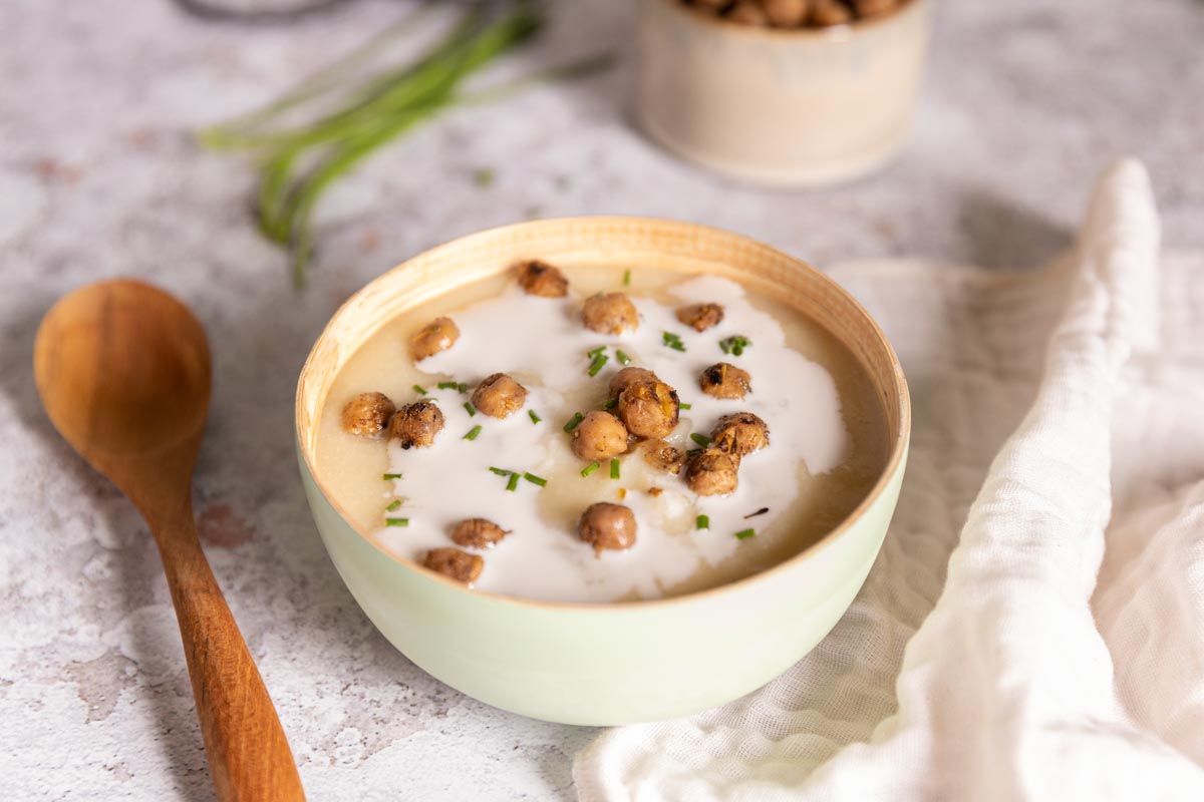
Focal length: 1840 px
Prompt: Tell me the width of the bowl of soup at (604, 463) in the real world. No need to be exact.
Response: Around 132 mm

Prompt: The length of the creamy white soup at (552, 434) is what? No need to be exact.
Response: Around 125 mm

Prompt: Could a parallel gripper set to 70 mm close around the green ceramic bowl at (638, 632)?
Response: No

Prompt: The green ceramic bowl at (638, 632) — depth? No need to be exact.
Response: Around 361 mm

